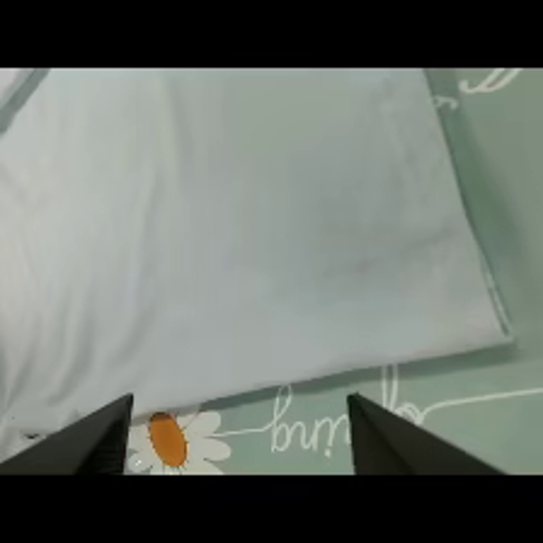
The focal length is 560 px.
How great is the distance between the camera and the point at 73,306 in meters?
0.432

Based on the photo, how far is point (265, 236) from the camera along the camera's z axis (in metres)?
0.286

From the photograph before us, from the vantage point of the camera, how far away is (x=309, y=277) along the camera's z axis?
27.4cm

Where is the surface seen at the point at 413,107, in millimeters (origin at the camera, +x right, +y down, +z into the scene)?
(71, -77, 221)

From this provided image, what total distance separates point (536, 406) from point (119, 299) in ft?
0.864

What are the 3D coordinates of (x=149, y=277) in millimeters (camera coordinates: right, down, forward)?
(-56, -16, 358)

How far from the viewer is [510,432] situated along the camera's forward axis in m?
0.227

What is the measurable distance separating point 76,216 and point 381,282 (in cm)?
24.7

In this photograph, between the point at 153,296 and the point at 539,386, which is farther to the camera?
the point at 153,296

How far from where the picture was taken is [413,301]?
24.0 cm

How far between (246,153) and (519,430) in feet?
0.581

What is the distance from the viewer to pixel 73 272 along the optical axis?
16.63 inches

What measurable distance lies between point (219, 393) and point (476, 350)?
6.20 inches

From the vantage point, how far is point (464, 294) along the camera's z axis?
223 mm

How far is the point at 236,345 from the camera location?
31.8 cm

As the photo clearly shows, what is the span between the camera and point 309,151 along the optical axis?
0.257 m

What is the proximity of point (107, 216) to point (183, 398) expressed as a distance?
0.439 ft

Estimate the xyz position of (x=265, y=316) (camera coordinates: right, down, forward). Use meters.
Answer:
(0.016, 0.008, 0.298)

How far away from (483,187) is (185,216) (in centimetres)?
16.8

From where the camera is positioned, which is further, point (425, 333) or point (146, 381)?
point (146, 381)

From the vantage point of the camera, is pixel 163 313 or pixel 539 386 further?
pixel 163 313
